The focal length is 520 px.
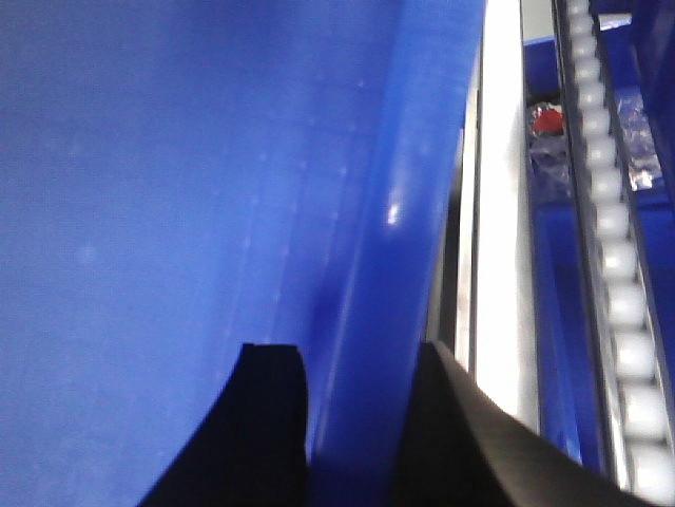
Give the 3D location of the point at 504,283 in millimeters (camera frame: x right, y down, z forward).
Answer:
(113, 31, 355)

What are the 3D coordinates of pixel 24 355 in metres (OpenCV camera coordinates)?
(-0.152, 0.058, 0.258)

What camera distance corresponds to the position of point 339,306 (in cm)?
25.1

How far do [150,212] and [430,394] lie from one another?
0.666ft

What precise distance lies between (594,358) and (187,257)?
0.864 ft

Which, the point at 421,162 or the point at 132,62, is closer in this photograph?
the point at 421,162

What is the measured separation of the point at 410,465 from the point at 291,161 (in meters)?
0.198

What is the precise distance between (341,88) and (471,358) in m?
0.188

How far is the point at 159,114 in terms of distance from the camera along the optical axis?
0.874ft

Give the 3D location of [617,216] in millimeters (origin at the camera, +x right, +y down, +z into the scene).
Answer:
(211, -16, 397)

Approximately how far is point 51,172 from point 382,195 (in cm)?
24.3

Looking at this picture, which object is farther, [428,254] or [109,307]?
[109,307]

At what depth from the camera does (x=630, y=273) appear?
369 millimetres

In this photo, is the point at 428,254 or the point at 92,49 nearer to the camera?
the point at 428,254

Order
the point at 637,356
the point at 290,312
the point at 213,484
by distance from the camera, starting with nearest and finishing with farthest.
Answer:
the point at 213,484 < the point at 290,312 < the point at 637,356

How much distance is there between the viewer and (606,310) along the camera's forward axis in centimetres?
35.5

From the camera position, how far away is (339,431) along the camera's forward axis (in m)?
0.082

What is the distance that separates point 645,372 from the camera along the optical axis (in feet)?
1.075

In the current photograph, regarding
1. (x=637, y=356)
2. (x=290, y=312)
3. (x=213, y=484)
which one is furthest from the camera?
(x=637, y=356)

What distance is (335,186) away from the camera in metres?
0.258

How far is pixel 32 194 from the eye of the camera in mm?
271

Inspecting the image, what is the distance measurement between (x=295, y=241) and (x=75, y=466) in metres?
0.147

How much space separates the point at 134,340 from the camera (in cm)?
24.7
